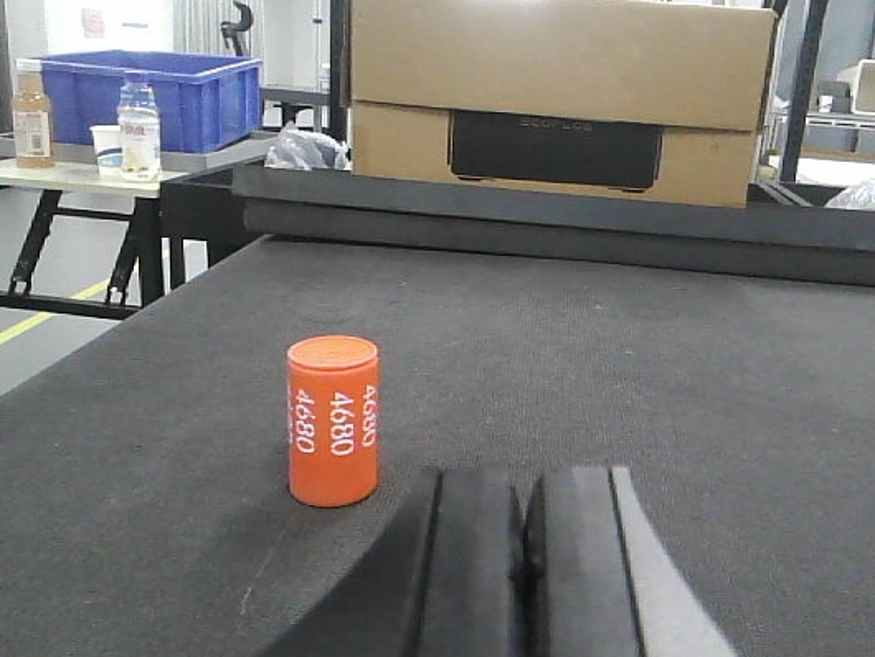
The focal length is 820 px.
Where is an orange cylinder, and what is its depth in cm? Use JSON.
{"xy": [334, 418], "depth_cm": 40.8}
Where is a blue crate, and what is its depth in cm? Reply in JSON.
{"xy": [202, 108], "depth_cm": 153.2}
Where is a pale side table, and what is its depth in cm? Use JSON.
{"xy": [66, 177], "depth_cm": 142.0}
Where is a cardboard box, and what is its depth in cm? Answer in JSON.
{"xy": [562, 86], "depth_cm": 90.8}
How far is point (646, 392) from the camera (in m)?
0.590
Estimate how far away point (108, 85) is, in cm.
149.5
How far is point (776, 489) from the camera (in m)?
0.472
